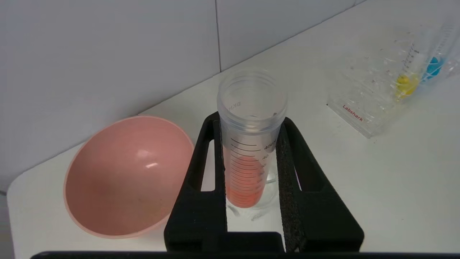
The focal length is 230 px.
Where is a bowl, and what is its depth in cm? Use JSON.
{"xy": [128, 167], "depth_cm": 32.9}
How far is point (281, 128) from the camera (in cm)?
11.5
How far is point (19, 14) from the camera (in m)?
0.221
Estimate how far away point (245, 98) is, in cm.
11.6
